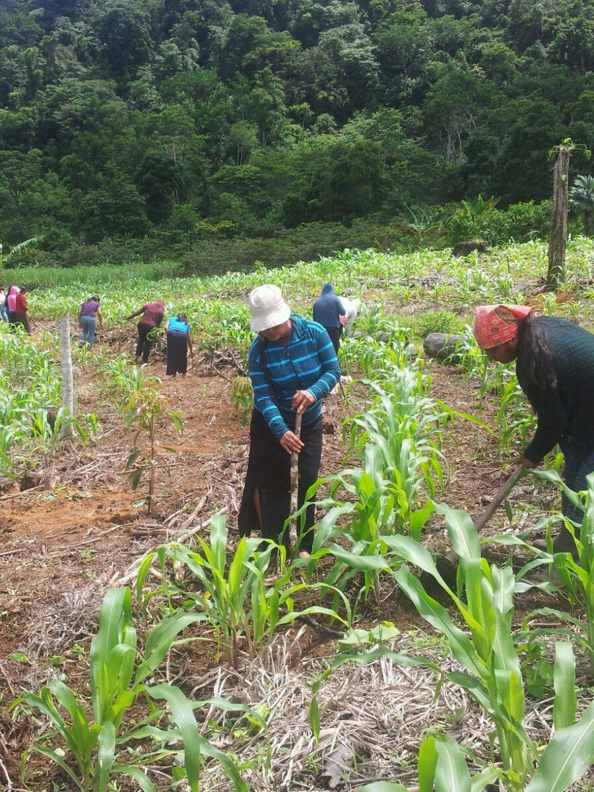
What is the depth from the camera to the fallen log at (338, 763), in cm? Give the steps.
Opposite edges: (347, 745), (323, 785)
Real size parallel to the image plane ~ 14.0 cm
Size in pixels = sqrt((347 - 323)**2 + (785 - 745)**2) = 47 px
Focal length ~ 640 px
Distance = focal length * real size / size in pixels = 640 * 14.0 / 47 = 190.6 cm
